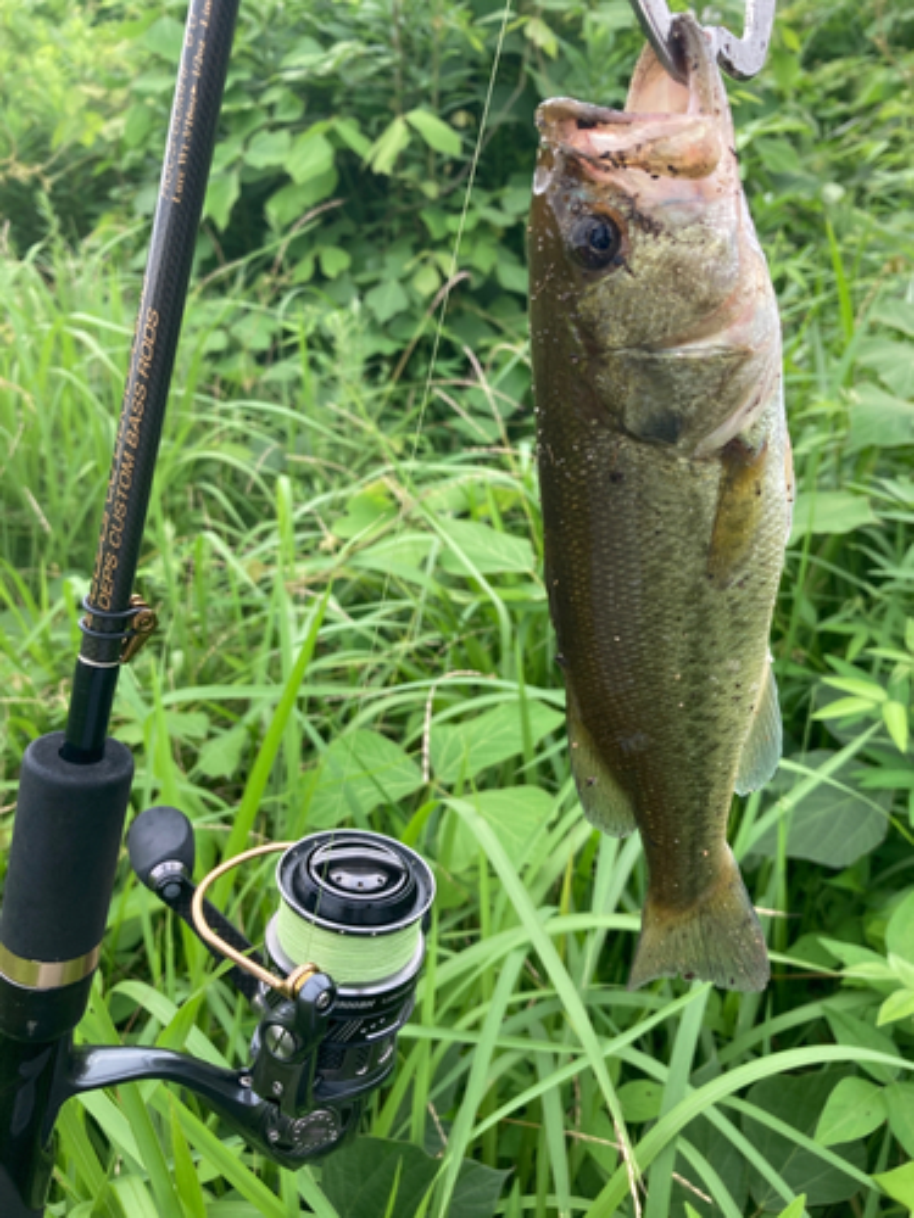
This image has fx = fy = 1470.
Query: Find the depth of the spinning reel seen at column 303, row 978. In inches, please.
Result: 16.6 inches.
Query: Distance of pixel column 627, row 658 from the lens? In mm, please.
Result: 412 millimeters.
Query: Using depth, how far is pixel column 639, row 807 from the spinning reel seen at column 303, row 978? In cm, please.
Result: 10.9 centimeters.
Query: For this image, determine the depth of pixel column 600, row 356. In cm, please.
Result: 39.9 centimeters.
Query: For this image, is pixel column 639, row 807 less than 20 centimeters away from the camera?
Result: No.
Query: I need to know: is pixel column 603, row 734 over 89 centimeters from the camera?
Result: No.
